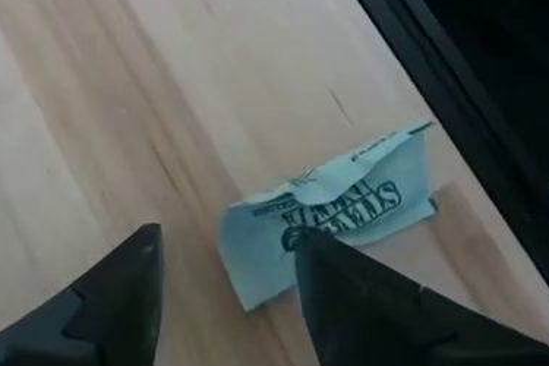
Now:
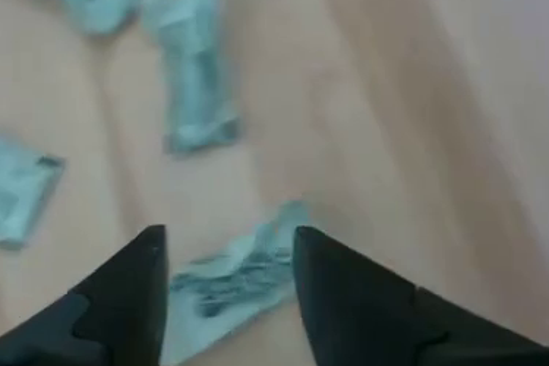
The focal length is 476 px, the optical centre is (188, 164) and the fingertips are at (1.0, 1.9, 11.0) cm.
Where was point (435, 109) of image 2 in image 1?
[137, 116]
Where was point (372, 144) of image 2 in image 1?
[56, 178]
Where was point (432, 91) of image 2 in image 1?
[135, 99]
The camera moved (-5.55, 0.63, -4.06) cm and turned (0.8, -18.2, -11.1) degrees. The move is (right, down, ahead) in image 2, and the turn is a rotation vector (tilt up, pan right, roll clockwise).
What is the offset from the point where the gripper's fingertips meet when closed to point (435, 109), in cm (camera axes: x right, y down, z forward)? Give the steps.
In image 1: (137, 116)
Lens distortion: small
Without the rotation = (137, 116) rotated by (-0.8, 18.2, 11.1) degrees = (299, 128)
Disparity in x = 299 - 435 = -136 px
Pixels from centre = 299 - 188 = 111 px
Depth = (focal length * move right - pixels from centre * move ahead) / disparity = (476 * (-5.55) - 111 * (-4.06)) / (-136) = (-2641.8 - (-450.66)) / (-136) = -2191.14 / (-136) = 16.1 cm
Right of the camera = (x - centre x) * depth / focal length = (435 - 188) * 16.1 / 476 = 8.4 cm
Down from the camera = (y - centre y) * depth / focal length = (109 - 164) * 16.1 / 476 = -1.9 cm
From the fingertips = (right, down, depth) - fingertips = (8.4, -1.9, 16.1) - (1.0, 1.9, 11.0) = (7.4, -3.8, 5.1) cm
Between the fingers? no
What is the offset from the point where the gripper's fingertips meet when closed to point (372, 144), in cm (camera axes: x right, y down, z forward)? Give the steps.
In image 1: (56, 178)
Lens distortion: small
Without the rotation = (56, 178) rotated by (-0.8, 18.2, 11.1) degrees = (209, 174)
Disparity in x = 209 - 372 = -163 px
Pixels from centre = 209 - 188 = 21 px
Depth = (focal length * move right - pixels from centre * move ahead) / disparity = (476 * (-5.55) - 21 * (-4.06)) / (-163) = (-2641.8 - (-85.26)) / (-163) = -2556.54 / (-163) = 15.7 cm
Right of the camera = (x - centre x) * depth / focal length = (372 - 188) * 15.7 / 476 = 6.1 cm
Down from the camera = (y - centre y) * depth / focal length = (144 - 164) * 15.7 / 476 = -0.7 cm
From the fingertips = (right, down, depth) - fingertips = (6.1, -0.7, 15.7) - (1.0, 1.9, 11.0) = (5.1, -2.6, 4.7) cm
Between the fingers? no
